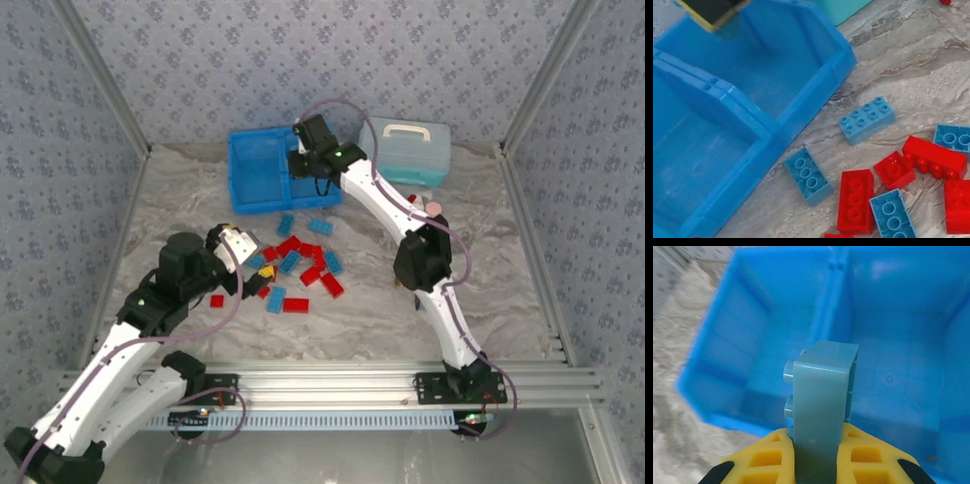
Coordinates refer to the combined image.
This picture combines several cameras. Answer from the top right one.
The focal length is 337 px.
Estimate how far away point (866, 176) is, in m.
0.356
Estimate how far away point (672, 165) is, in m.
0.470
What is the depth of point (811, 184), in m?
0.373
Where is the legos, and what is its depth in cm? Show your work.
Position in the image: (895, 224)
Edge pixels: (880, 232), (911, 221)
Size in pixels = sqrt((911 - 880)**2 + (232 - 221)**2) = 33 px
Physical size ~ 3.2 cm
Distance from the camera = focal length * physical size / size in pixels = 337 * 3.2 / 33 = 32.7 cm
